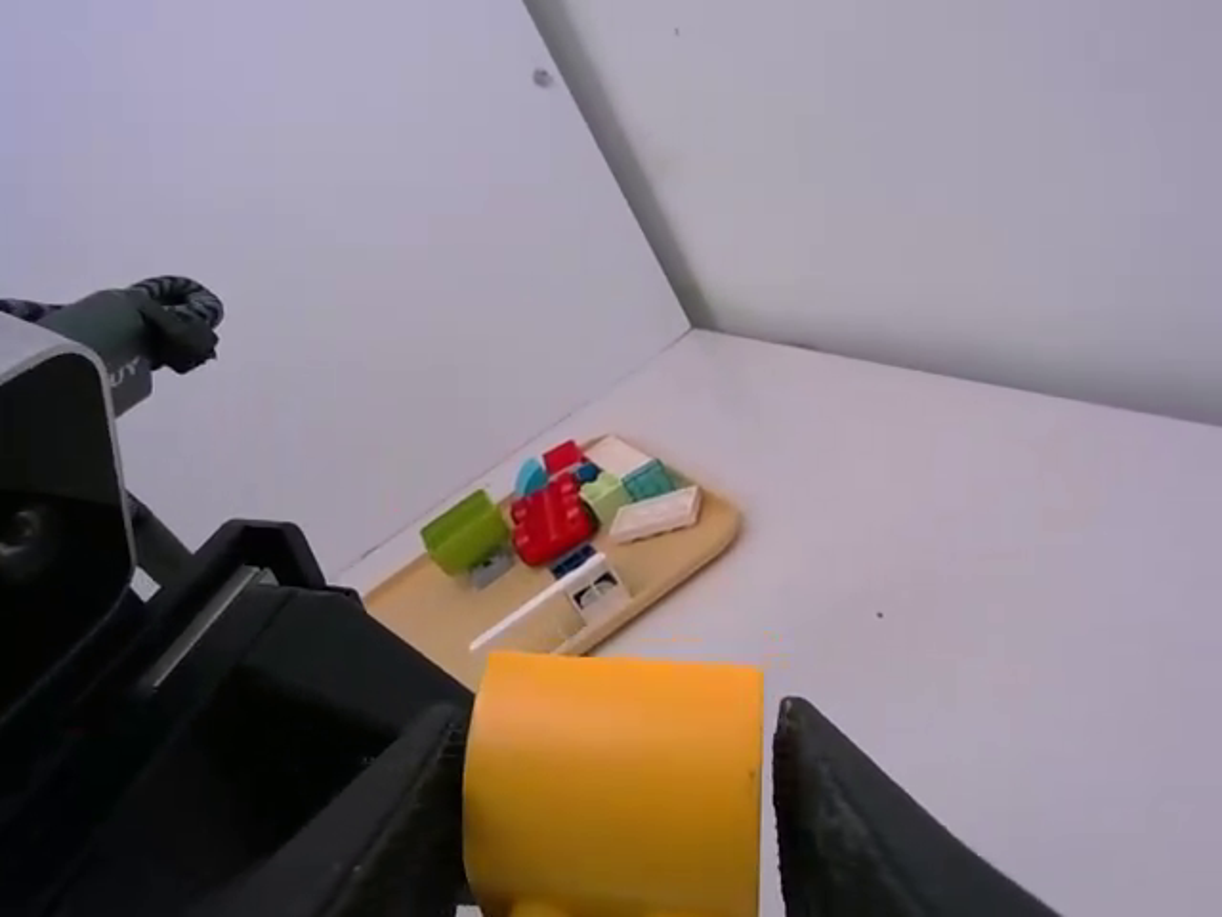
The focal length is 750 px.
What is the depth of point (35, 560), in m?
0.082
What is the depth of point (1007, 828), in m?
0.254
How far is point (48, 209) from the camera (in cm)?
59.6
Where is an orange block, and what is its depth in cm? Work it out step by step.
Location: (615, 784)
Endpoints: (464, 785), (760, 785)
Size in pixels = 760 - 464 = 296 px
True size ≈ 3.1 cm
Depth = focal length · true size / size in pixels = 750 · 3.1 / 296 = 7.9 cm
